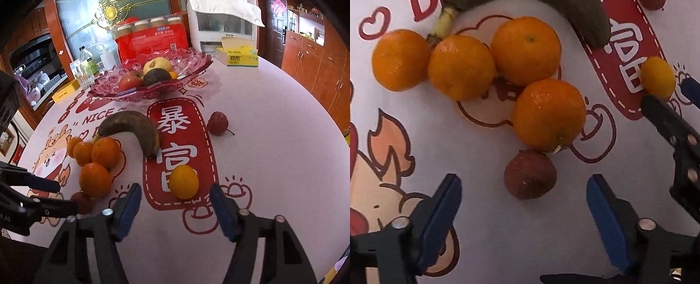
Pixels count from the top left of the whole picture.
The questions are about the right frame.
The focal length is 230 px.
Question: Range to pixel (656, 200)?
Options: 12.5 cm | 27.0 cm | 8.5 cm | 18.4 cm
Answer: 18.4 cm

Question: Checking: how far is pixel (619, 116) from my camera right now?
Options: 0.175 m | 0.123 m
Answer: 0.175 m

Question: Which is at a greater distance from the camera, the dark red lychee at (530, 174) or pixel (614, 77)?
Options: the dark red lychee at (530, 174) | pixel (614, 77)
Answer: pixel (614, 77)

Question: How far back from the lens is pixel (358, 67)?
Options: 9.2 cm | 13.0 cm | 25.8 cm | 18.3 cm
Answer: 13.0 cm

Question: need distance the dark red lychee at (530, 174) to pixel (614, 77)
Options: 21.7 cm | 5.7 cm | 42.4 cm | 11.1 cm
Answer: 11.1 cm

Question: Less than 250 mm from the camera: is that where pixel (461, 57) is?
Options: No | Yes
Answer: Yes

